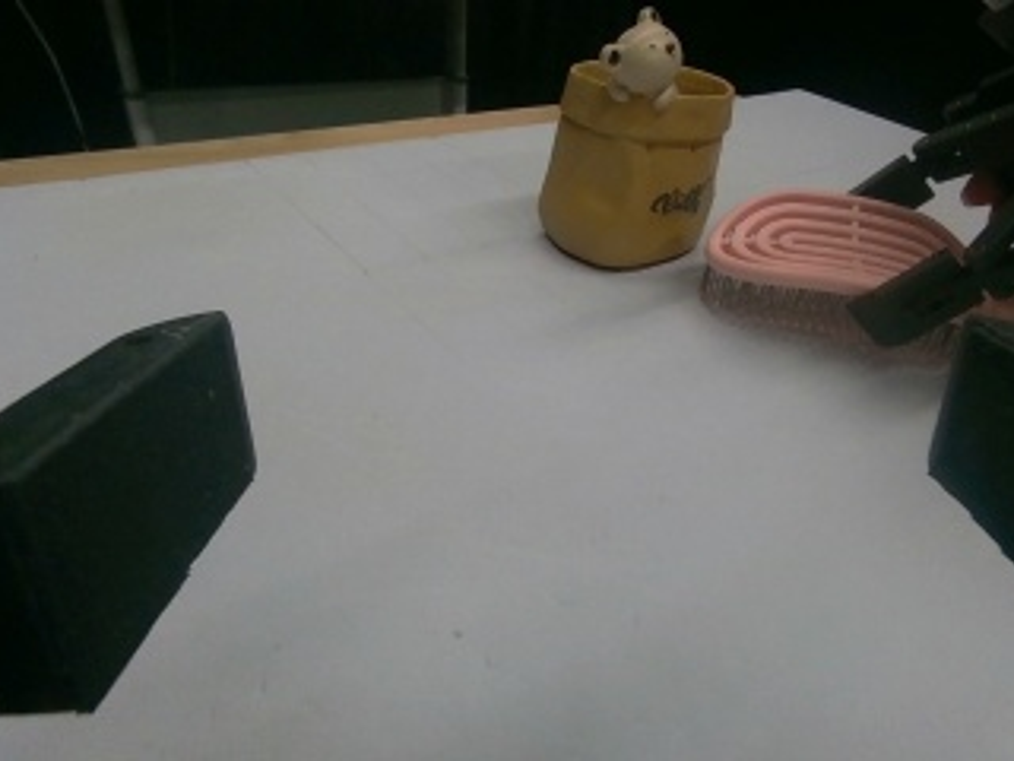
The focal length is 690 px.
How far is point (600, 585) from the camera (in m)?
0.176
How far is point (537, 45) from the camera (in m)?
2.223
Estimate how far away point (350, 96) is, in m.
1.698
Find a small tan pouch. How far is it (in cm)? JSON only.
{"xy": [628, 182], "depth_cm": 29.5}
